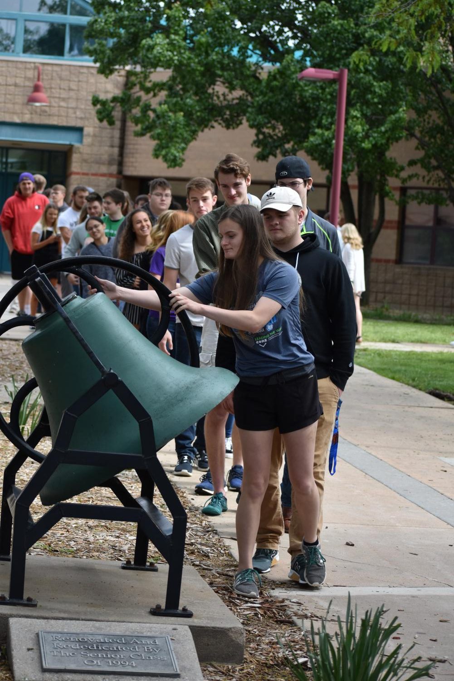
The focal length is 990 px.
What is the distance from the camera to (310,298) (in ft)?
15.3

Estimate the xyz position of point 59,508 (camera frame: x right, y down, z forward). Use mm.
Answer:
(-613, 615, 3613)

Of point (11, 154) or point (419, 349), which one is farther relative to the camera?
point (11, 154)

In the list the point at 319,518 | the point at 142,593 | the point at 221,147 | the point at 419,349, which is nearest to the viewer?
the point at 142,593

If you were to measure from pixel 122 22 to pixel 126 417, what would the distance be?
2149cm

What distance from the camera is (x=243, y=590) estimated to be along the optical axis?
4277mm

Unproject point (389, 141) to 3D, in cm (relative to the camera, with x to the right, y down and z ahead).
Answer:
(388, -476, 2356)

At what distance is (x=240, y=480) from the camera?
6.12 meters

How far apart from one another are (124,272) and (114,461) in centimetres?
474

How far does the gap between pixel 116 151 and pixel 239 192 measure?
2328 cm

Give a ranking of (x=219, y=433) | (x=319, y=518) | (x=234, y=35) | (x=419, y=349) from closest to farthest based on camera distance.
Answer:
(x=319, y=518) → (x=219, y=433) → (x=419, y=349) → (x=234, y=35)

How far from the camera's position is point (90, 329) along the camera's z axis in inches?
142

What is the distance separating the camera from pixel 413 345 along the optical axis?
674 inches

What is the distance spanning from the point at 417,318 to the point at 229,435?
1762 centimetres

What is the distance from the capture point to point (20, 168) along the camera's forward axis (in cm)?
2964

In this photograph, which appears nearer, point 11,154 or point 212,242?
point 212,242

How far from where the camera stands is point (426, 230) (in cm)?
2791

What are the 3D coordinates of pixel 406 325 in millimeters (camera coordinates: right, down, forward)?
(3954, -320, 21703)

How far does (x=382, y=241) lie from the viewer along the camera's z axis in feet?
91.1

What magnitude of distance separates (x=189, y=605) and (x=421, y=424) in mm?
5839

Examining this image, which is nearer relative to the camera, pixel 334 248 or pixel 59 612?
pixel 59 612

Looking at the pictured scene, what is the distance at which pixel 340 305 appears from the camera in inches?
184

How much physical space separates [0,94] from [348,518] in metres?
24.9
